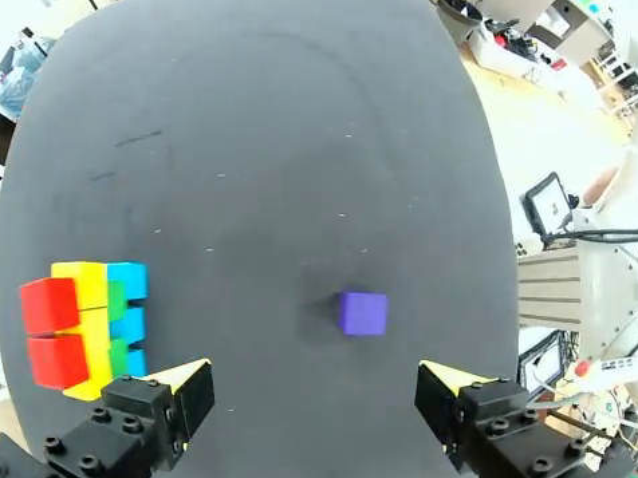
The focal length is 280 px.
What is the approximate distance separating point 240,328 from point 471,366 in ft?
0.713

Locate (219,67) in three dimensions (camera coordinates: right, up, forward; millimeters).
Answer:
(-107, 191, 255)

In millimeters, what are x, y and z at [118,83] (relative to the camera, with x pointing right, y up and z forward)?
(-246, 201, 246)

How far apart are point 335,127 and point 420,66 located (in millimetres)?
149

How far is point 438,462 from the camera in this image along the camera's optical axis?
20.4cm

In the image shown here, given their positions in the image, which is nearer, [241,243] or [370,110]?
[241,243]

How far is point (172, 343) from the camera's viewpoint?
0.208 meters

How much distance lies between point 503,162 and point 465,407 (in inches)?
54.07

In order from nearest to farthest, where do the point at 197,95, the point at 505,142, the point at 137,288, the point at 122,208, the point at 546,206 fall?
1. the point at 137,288
2. the point at 122,208
3. the point at 197,95
4. the point at 546,206
5. the point at 505,142

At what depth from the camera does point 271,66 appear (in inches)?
10.17

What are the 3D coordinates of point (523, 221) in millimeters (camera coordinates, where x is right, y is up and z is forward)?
(660, 71, 739)

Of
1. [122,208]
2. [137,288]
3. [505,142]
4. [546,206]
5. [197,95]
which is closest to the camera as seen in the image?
[137,288]

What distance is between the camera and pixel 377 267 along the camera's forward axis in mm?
232

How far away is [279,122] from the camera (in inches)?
9.73

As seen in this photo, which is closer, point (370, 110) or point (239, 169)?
point (239, 169)

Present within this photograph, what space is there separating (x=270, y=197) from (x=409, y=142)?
0.470ft

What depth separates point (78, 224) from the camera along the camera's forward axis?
216 millimetres

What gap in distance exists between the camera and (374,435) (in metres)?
0.207

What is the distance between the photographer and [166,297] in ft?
0.702

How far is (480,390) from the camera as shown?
6.6cm

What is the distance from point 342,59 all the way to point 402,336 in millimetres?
289

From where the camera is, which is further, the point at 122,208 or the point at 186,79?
the point at 186,79

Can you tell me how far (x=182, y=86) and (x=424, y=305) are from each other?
0.328 m
